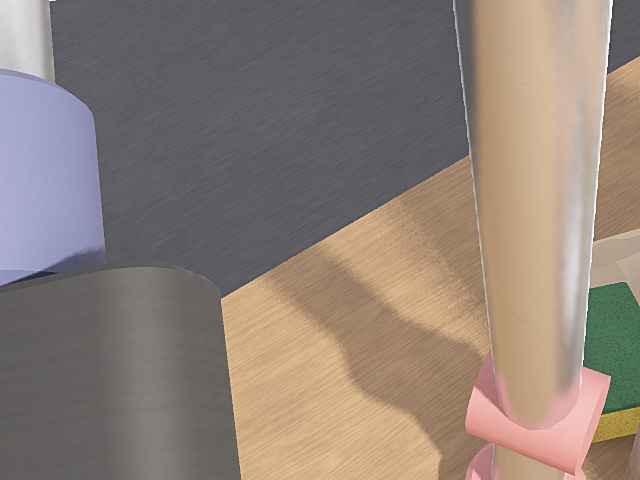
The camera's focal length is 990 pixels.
- Camera distance of the point at <275, 49> (m)? Number only.
= 2.416
- Camera distance of the point at <613, 125> (m)? Number only.
= 0.890
- Camera distance of the point at <357, 102> (m)? Number only.
= 2.251
- Camera distance of the point at <396, 223> (m)? Number only.
= 0.829
- Camera distance of the point at <587, 116> (m)? Number only.
= 0.304
- Camera distance of the point at <105, 387> (m)? Number only.
= 0.186
- At what distance from the camera does the point at <142, 83> appear (m)? Number only.
= 2.367
- Please determine how far apart the point at <275, 49> and the point at <587, 116> are. (Unit: m) Number only.
= 2.164
